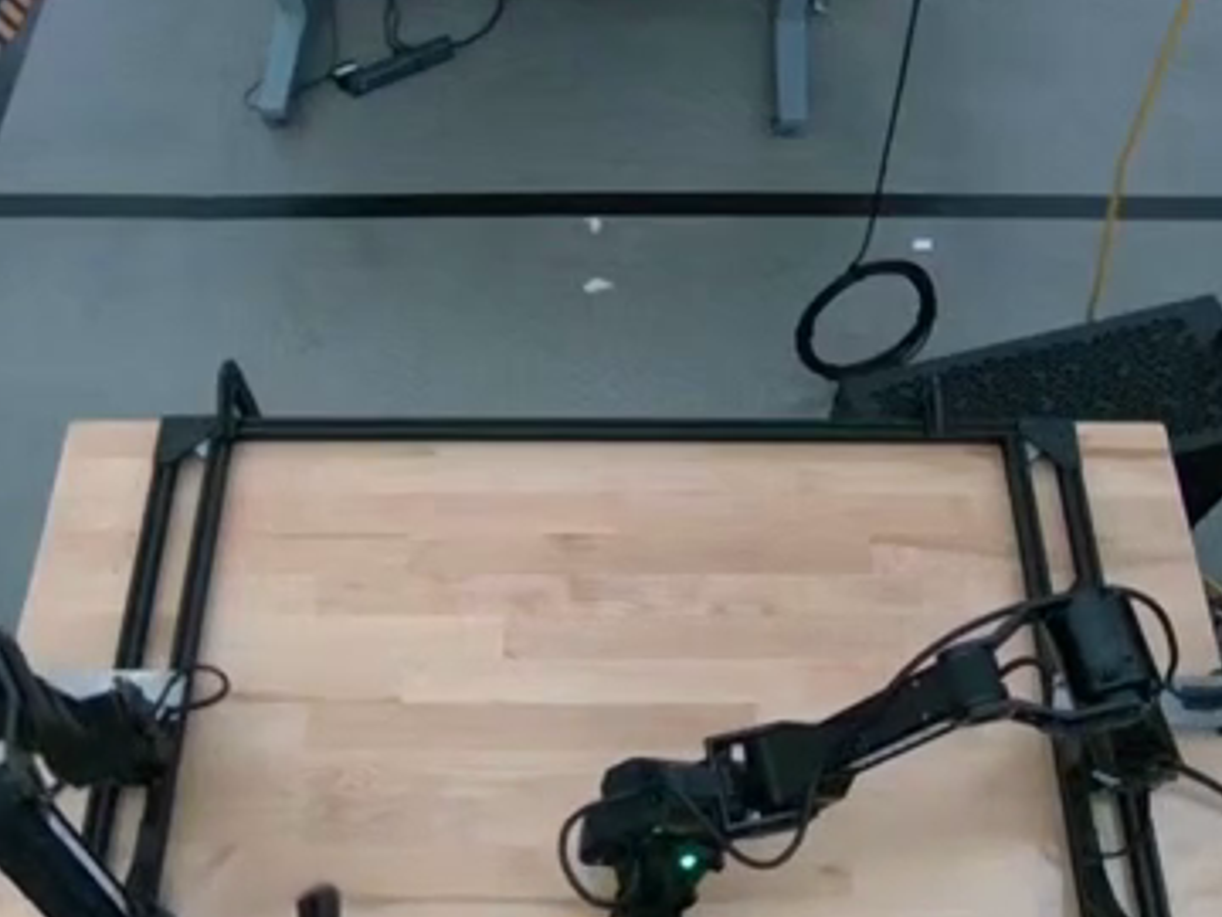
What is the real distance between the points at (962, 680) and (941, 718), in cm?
2.9
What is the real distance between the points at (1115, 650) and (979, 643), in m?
0.081
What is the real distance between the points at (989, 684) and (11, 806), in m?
0.611
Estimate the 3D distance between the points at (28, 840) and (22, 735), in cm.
6.5
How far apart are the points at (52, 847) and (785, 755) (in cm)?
50.4
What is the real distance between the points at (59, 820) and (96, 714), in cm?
21.3
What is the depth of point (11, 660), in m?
0.686
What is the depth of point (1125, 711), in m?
0.686
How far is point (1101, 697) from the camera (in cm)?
68.7
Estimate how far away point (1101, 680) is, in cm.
67.9
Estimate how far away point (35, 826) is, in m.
0.661
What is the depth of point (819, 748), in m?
0.799
